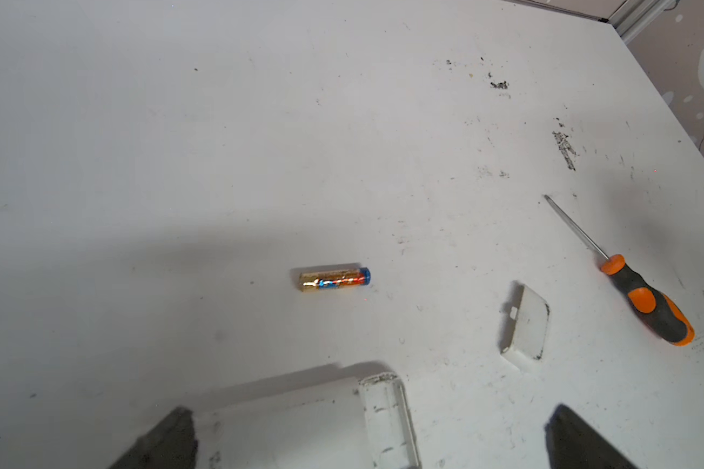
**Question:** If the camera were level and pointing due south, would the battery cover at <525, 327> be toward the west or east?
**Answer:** West.

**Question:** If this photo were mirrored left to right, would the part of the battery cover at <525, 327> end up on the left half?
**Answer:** Yes.

